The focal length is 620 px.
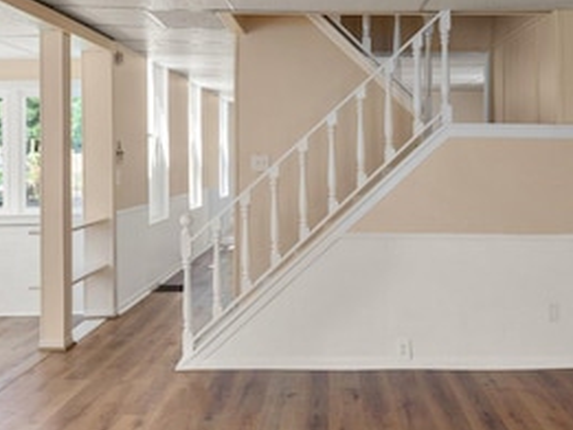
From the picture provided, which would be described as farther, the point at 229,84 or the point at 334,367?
the point at 229,84

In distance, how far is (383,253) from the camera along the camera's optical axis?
4.12 metres

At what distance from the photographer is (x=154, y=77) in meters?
6.75

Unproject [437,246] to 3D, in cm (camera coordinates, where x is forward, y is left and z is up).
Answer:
(408, -103, -20)

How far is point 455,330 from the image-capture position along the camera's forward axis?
4.12 metres

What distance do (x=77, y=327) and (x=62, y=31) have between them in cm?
242

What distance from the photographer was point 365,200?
4.11m

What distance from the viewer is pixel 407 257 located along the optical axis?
13.5 feet

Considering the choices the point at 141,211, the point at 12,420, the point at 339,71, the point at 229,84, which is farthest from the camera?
the point at 229,84

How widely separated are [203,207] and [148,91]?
3.14 m

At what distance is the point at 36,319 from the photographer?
19.7 feet

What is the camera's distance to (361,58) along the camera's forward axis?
495 centimetres

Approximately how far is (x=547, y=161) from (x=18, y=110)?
478 cm

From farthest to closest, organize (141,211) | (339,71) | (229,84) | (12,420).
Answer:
(229,84) → (141,211) → (339,71) → (12,420)

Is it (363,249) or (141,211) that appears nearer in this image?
(363,249)

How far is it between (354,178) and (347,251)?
3.46 ft

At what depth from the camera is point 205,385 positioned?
4.08m

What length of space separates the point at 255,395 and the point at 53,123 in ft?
7.90

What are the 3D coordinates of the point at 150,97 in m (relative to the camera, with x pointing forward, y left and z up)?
(6.54, 1.37, 1.24)

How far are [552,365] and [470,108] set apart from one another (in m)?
3.74

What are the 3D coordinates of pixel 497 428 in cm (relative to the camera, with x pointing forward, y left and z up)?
(328, -112, -111)

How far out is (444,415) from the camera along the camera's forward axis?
3466mm
